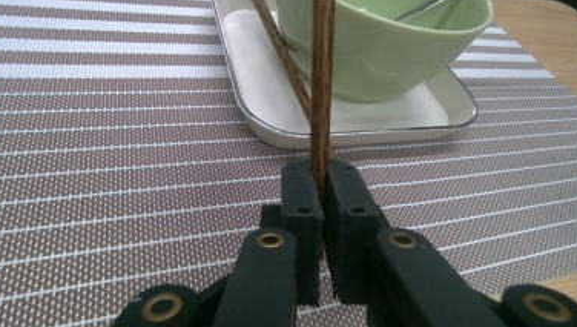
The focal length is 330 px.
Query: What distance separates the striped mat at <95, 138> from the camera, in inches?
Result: 6 inches
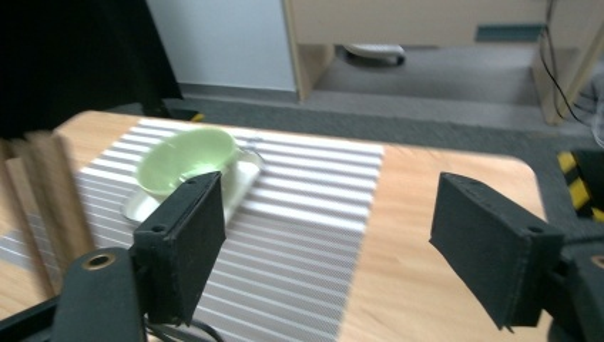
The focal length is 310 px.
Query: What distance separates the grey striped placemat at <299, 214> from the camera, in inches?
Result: 14 inches
